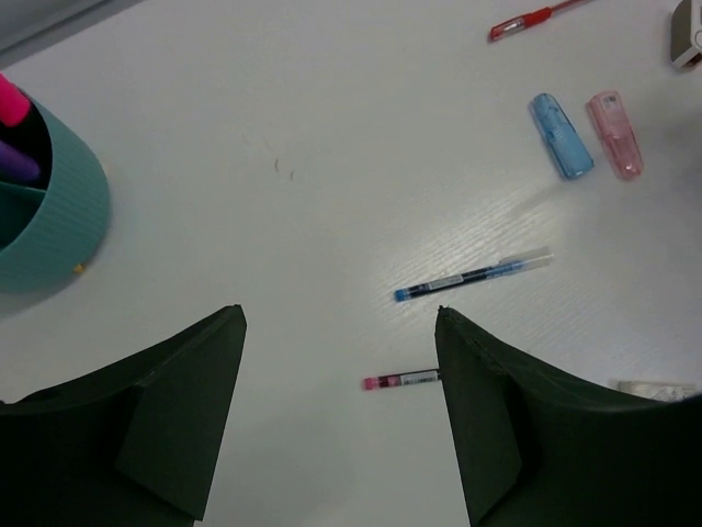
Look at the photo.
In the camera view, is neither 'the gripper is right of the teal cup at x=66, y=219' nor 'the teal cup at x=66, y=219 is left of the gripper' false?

Yes

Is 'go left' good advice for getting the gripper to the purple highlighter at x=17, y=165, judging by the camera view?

Yes

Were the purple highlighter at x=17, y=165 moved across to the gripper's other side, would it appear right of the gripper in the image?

Yes

